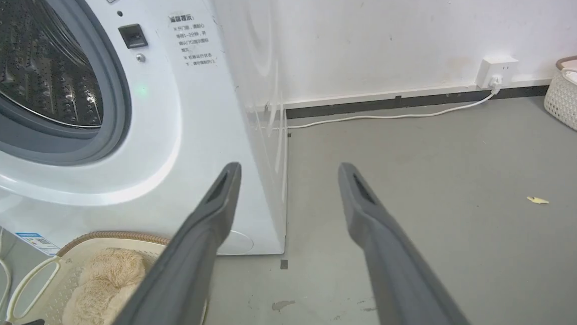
- Compared with point (525,99), is point (206,264) farther from the camera?
- Nope
- Camera-wise, the wall socket @ (497,69) or point (440,212), which is closer?
- Point (440,212)
- How far does point (204,241) lie from the point of view of this shot?
- 2.8 inches
- which one is more distant point (538,2) or point (99,40)
- Point (538,2)
- What distance is point (448,46) from the camera at?
- 28.7 inches
